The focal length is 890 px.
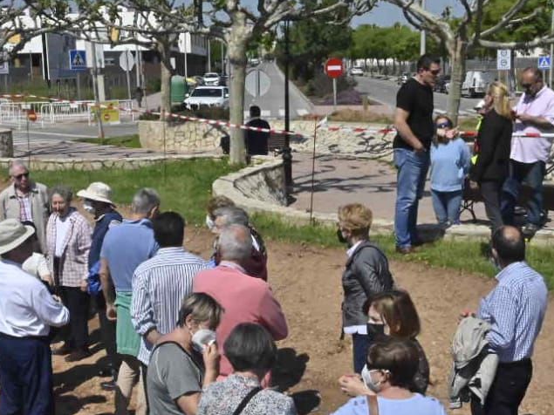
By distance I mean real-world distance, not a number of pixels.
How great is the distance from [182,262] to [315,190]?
11.8 m

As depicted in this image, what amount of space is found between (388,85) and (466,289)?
61634 millimetres

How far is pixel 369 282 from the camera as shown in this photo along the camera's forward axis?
618 centimetres

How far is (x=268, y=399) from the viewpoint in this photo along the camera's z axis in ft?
13.1

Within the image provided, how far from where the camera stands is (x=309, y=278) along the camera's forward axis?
10.2 meters

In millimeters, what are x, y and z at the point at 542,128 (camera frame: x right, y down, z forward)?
(2909, -856, 9859)

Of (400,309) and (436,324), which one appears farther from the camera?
(436,324)

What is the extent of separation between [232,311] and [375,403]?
1.53 m

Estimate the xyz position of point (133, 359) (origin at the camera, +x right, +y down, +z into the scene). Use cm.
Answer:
(-110, 116, 675)

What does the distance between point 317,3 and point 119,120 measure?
15088mm

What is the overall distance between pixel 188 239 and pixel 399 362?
8.43m

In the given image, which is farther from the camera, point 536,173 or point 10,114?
point 10,114

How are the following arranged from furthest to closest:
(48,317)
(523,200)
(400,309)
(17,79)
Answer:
(17,79) > (523,200) > (48,317) > (400,309)

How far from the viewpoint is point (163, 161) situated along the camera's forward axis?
1835 cm

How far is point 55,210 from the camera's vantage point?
26.0 feet

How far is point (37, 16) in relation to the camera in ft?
107

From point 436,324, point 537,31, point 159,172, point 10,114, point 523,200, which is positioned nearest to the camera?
point 436,324

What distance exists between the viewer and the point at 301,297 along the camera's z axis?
989 cm

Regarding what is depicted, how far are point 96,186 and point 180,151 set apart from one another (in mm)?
15476

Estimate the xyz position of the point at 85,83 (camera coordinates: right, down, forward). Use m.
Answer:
(-12.27, -7.91, 58.33)

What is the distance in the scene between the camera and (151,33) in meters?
26.4

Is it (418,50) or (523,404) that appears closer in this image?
(523,404)

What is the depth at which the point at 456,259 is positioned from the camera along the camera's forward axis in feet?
31.6
